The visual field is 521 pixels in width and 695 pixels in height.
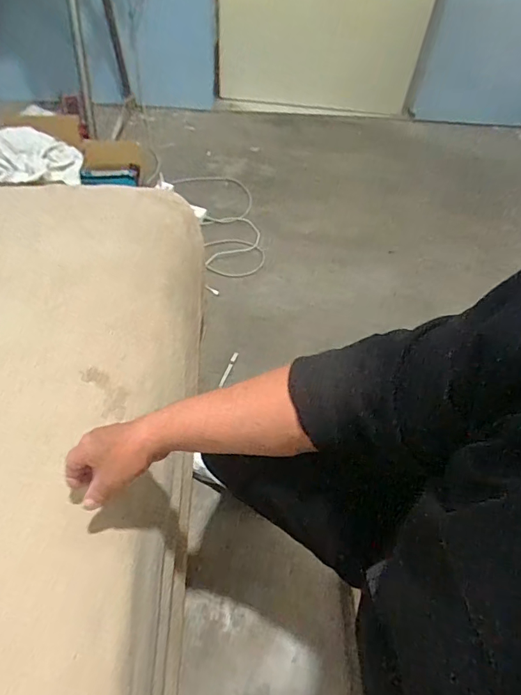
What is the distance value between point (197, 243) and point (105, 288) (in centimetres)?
26.1

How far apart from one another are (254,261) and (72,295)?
720 mm

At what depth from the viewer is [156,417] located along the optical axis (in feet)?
1.548

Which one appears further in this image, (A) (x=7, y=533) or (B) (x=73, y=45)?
(B) (x=73, y=45)

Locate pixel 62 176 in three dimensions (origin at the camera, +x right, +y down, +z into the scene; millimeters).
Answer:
(-572, -491, 1286)

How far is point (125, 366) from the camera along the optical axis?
692 millimetres

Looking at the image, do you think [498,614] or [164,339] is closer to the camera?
[498,614]

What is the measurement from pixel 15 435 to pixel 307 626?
607 mm

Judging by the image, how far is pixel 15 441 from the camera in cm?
60.4

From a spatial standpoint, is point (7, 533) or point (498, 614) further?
point (7, 533)

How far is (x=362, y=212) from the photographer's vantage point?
1.621 m

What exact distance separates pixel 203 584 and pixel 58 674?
1.236 ft

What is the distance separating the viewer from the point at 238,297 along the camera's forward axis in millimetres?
1283

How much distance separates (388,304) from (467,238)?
0.386m

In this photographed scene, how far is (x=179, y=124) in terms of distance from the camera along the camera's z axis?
1748 millimetres

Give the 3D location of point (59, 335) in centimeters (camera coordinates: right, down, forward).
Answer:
(-32.6, -1.9, 71.4)

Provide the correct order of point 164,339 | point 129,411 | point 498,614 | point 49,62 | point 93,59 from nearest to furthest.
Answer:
point 498,614 → point 129,411 → point 164,339 → point 49,62 → point 93,59

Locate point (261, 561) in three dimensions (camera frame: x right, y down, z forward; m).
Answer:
(0.002, 0.414, 0.846)

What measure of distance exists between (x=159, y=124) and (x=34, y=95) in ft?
1.490

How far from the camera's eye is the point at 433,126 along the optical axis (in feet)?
5.942

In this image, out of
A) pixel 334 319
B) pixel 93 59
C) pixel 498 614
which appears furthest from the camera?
pixel 93 59

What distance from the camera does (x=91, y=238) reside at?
85.9 cm

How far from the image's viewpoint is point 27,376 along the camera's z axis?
66.0 centimetres
